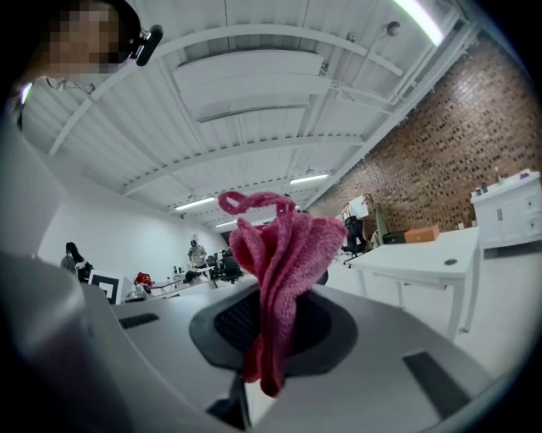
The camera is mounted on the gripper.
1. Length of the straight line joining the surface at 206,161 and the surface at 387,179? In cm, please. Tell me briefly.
roughly 371 cm
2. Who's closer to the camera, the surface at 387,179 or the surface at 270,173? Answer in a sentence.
The surface at 387,179 sits closer.
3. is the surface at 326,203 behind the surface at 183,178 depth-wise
Yes.
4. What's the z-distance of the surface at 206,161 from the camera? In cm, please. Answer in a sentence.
That's 209 cm.
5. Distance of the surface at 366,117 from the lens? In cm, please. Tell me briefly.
Estimated at 186 cm.
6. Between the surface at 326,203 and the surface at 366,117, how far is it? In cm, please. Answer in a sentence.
The distance is about 348 cm.
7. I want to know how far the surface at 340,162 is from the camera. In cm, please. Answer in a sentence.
Its depth is about 358 cm.
